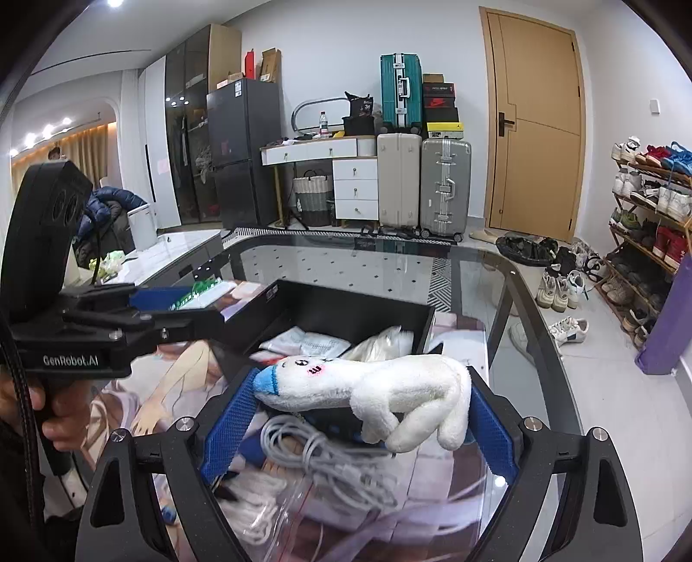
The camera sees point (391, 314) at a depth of 0.26 metres.
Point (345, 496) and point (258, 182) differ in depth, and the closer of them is point (345, 496).
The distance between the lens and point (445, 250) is 0.58 metres.
